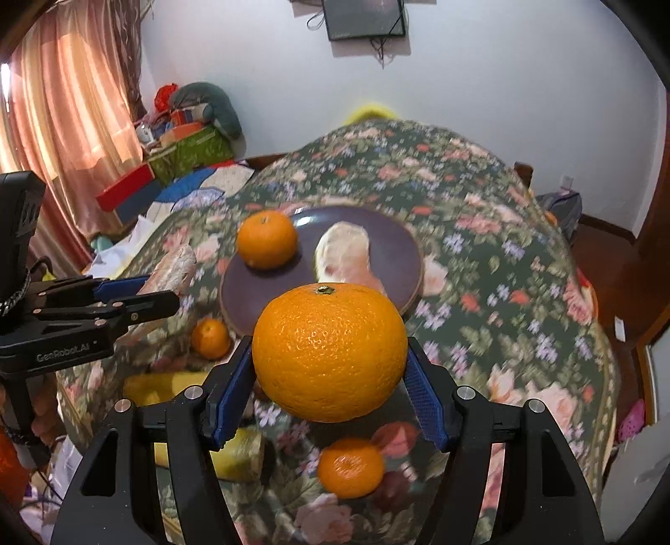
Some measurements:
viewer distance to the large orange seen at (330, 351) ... 8.2 centimetres
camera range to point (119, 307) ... 11.3 centimetres
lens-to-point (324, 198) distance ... 39.7 centimetres
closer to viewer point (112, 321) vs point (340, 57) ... Point (112, 321)
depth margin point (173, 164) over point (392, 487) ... 119.9 centimetres
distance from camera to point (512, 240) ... 24.2 centimetres
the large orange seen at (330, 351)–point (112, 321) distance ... 12.1 centimetres
